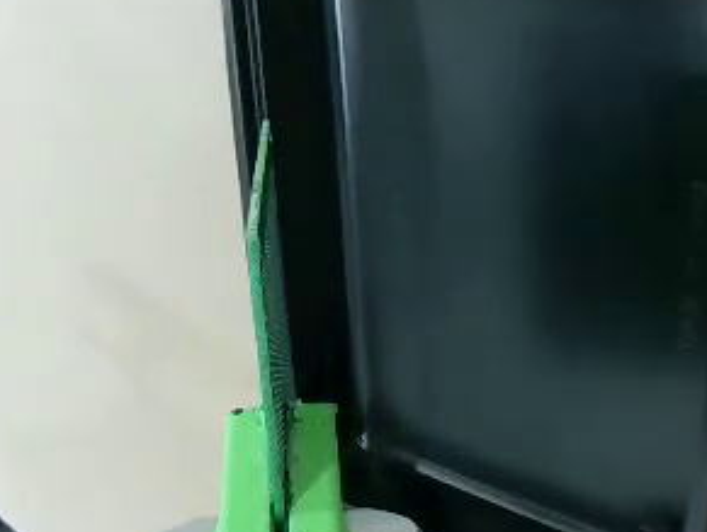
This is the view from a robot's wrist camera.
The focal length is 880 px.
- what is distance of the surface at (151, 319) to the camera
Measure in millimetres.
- 353 mm
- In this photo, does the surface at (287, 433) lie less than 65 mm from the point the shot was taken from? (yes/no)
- no
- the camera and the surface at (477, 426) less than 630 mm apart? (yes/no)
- yes
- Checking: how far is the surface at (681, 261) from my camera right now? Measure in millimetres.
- 193 mm
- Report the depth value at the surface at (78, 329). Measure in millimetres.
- 401 mm
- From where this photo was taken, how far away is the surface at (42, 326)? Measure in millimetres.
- 428 mm
